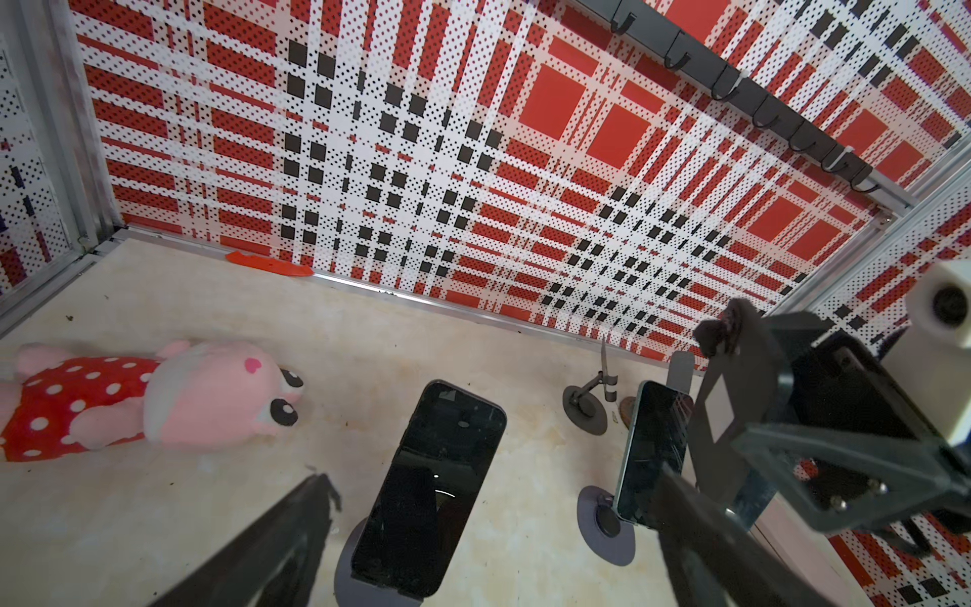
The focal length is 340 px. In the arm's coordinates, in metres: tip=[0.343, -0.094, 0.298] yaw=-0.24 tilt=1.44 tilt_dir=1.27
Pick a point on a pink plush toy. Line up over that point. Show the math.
Pink plush toy: pixel (157, 400)
Where the gripper would land: below the picture
Gap right in the picture ≈ -0.194 m
Gap up in the picture ≈ 0.132 m
Picture right, in the arm's axes = (cos(yaw), sin(yaw)) = (cos(-0.24), sin(-0.24)) = (0.971, -0.238)
Picture up, in the arm's axes = (-sin(yaw), cos(yaw)) = (0.238, 0.971)
Move = gap right × picture right + gap up × picture up = -0.194 × (0.971, -0.238) + 0.132 × (0.238, 0.971) = (-0.157, 0.174) m
Target = tip + move = (0.343, -0.094) + (-0.157, 0.174) = (0.186, 0.080) m
Distance to move = √((-0.157)² + 0.174²) = 0.234 m
Lined up before moving (within 0.02 m)? 0.234 ≥ 0.02, so no
